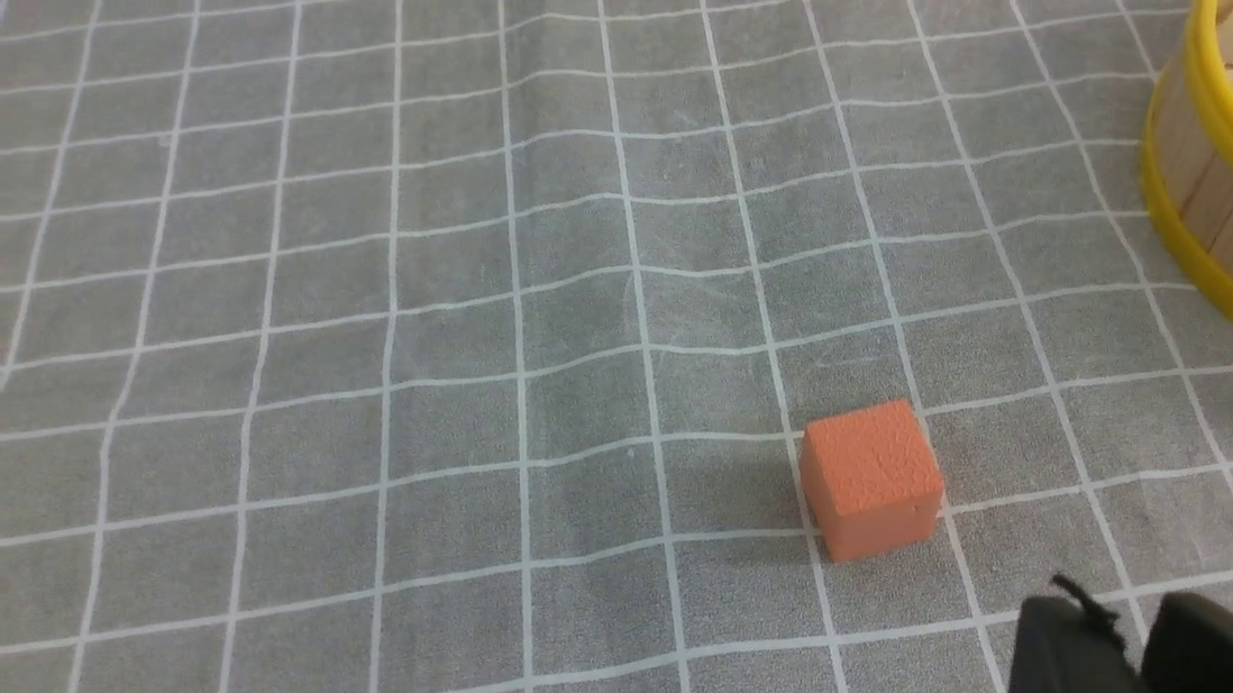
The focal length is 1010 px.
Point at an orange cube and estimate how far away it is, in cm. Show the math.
Pixel: (873, 479)
Endpoints: (852, 411), (890, 549)
Size in the image = sqrt((890 - 852)^2 + (549 - 411)^2) = 143 px
Physical size ≈ 4.7 cm
Distance = focal length * physical size / size in the image = 1010 * 4.7 / 143 = 33.2 cm
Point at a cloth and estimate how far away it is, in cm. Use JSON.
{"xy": [449, 337], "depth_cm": 38.7}
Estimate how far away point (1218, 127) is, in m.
0.353
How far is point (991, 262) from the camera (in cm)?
39.6
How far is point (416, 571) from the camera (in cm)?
33.7
